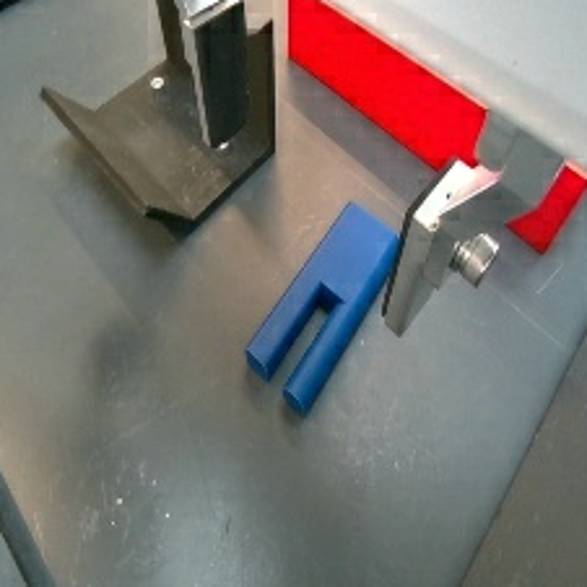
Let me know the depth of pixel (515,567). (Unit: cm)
16.6 cm

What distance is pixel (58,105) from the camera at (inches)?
10.1 in

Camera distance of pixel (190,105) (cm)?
30.2 cm

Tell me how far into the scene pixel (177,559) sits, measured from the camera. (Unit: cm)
18.3 cm

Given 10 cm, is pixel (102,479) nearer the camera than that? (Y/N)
N

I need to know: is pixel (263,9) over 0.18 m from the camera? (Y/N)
Y

